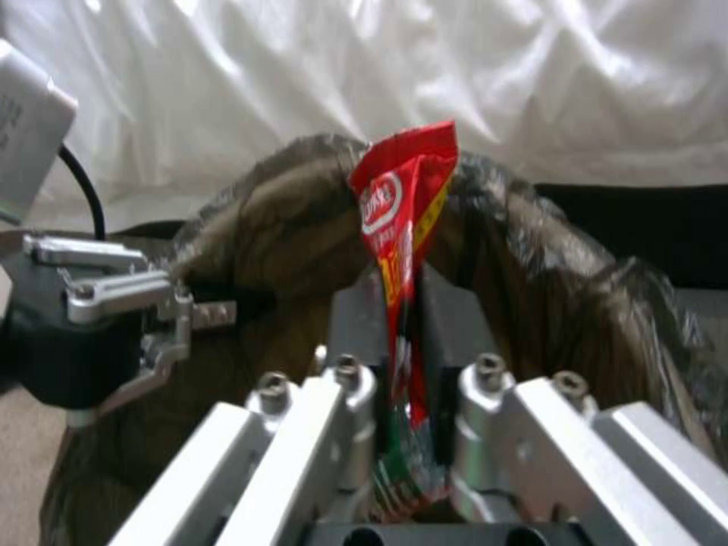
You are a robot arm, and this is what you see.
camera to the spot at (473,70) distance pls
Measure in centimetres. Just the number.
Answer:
33.5
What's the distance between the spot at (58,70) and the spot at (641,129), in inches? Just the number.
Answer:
24.1
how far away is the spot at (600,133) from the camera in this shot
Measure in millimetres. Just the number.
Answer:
336
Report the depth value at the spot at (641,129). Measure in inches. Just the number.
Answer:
13.0
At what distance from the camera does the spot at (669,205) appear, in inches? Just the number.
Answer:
15.4
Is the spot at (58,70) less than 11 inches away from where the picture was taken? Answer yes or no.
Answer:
no
